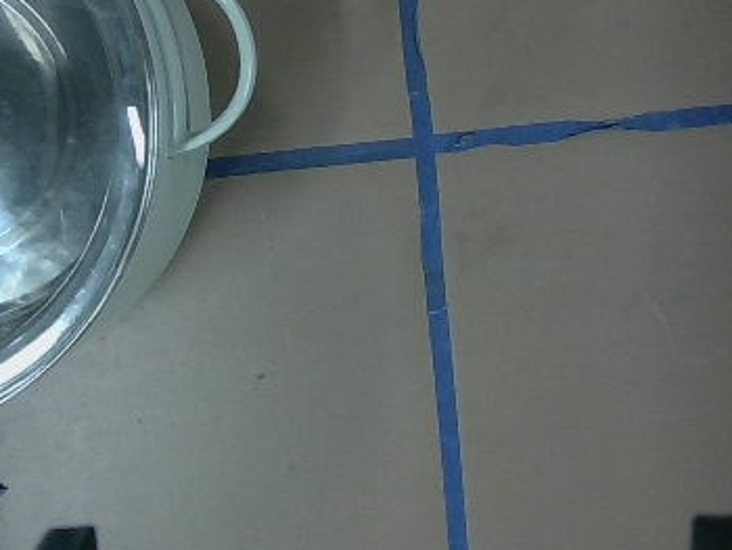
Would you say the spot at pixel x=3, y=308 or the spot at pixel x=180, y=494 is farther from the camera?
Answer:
The spot at pixel x=180, y=494.
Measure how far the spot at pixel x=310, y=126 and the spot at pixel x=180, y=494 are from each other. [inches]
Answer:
8.0 inches.
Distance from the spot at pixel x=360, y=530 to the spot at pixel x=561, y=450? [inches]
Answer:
4.4 inches.
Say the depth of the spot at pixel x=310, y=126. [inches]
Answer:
18.6 inches.
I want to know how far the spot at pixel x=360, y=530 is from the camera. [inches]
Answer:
20.3 inches.
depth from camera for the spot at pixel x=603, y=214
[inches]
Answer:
19.1 inches.
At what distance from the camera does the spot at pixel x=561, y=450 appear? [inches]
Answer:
20.0 inches.
